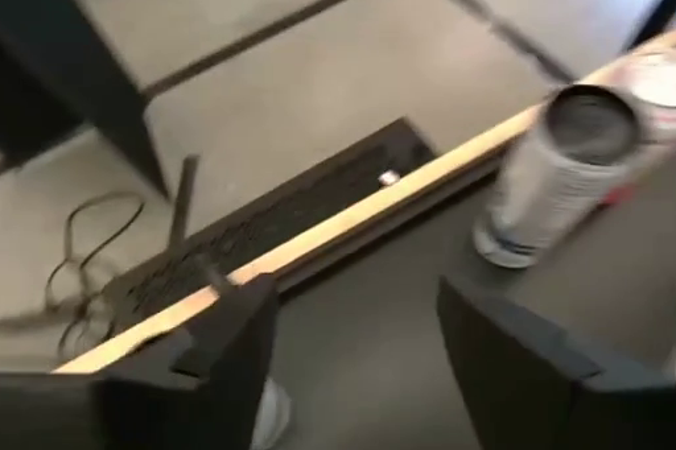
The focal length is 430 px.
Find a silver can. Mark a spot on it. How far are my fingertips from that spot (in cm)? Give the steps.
Where the fingertips would meet: pixel (359, 296), depth ≈ 11.0 cm
Silver can: pixel (567, 164), depth ≈ 23.3 cm
Ahead = object depth - fingertip depth = 23.3 - 11.0 = 12.3 cm
Right of the fingertips ≈ 12.6 cm
Down from the fingertips ≈ -5.0 cm
Straight-line distance = √(ahead² + right² + down²) = √(12.3² + 12.6² + (-5.0)²) = 18.3 cm
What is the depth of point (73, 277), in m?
1.347
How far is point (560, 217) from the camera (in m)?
0.271
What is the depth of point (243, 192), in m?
1.421
